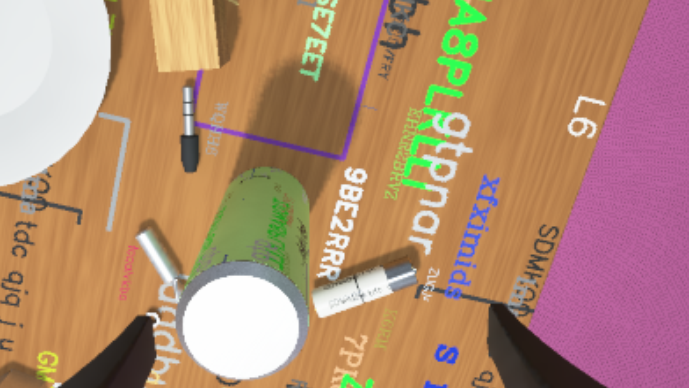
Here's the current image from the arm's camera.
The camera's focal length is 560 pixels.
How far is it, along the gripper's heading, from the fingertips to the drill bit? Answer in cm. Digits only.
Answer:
21
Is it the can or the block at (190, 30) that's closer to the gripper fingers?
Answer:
can
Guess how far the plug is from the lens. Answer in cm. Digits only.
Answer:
33
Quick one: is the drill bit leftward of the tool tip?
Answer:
Yes
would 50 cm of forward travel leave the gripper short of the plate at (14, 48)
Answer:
No
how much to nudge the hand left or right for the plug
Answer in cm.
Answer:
8 to the left
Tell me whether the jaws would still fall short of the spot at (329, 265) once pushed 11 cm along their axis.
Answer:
Yes
